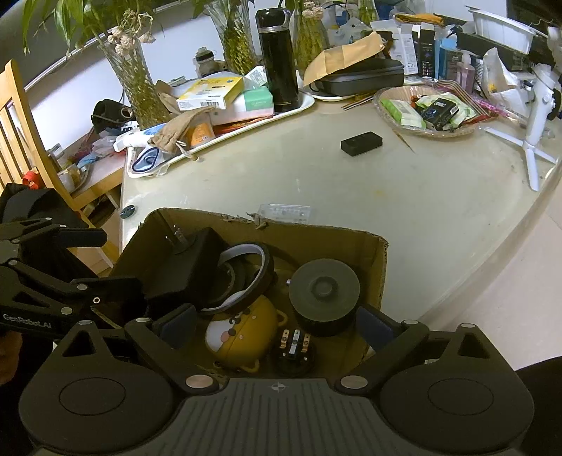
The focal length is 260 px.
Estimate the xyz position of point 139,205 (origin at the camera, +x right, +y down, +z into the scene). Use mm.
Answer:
(-243, -68, 415)

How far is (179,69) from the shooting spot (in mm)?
867

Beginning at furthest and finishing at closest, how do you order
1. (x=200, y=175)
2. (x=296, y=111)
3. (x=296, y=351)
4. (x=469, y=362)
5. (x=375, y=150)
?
1. (x=296, y=111)
2. (x=200, y=175)
3. (x=375, y=150)
4. (x=296, y=351)
5. (x=469, y=362)

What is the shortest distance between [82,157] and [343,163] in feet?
3.33

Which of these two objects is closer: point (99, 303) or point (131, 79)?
point (99, 303)

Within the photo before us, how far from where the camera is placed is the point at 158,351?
67mm

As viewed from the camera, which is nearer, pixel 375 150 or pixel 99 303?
pixel 99 303

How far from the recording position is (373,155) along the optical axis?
38.6cm

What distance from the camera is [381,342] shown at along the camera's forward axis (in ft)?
0.33

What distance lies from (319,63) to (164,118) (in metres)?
0.39

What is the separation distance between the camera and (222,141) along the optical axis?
1.621ft

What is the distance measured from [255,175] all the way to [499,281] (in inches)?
15.69

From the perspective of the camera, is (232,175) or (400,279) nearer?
(400,279)

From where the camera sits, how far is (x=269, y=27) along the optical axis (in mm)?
381

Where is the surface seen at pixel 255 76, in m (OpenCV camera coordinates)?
(-0.050, -0.381, 0.512)

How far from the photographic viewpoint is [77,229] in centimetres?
19.5

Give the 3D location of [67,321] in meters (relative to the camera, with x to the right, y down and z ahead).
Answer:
(-0.113, 0.042, 0.104)

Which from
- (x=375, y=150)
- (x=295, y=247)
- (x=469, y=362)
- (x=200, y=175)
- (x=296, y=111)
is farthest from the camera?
(x=296, y=111)

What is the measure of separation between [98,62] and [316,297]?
1.20 m

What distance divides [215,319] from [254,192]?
218 millimetres

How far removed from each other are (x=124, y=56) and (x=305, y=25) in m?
0.47

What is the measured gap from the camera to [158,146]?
1.379 feet

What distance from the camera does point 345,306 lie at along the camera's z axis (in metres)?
0.19
